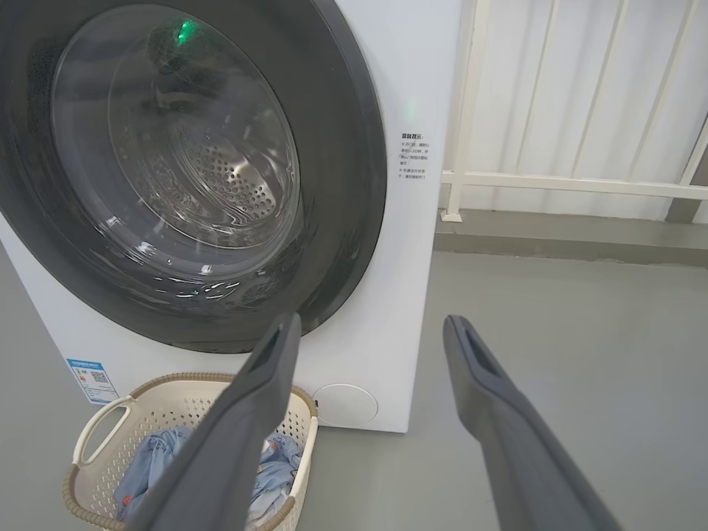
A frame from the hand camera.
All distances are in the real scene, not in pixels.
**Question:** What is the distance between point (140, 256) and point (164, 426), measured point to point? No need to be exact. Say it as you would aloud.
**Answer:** Two hundred seventy-one millimetres.

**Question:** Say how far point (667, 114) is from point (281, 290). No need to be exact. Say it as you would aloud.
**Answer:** One thousand three hundred ninety-one millimetres.

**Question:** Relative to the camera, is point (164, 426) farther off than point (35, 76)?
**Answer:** Yes.

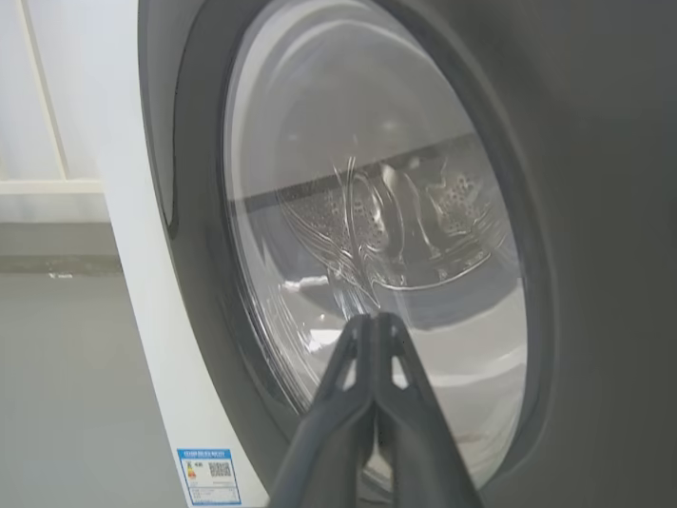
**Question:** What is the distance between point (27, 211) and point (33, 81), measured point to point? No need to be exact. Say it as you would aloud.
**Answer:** Three hundred sixty-eight millimetres.

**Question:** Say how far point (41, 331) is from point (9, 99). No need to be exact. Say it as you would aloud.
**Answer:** Five hundred thirty-nine millimetres.

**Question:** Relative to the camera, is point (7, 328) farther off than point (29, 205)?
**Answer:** No.

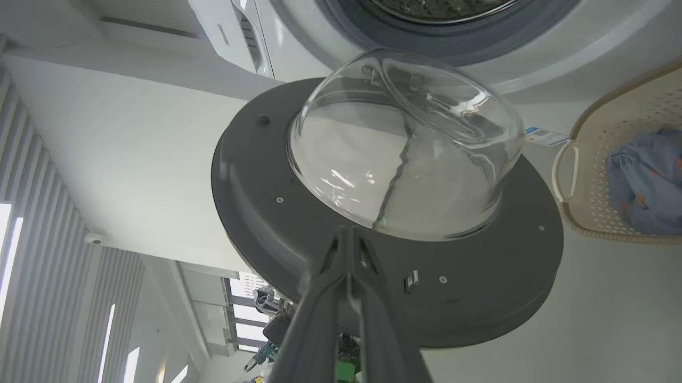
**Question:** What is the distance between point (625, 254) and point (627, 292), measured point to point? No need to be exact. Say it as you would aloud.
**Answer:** Sixty-three millimetres.

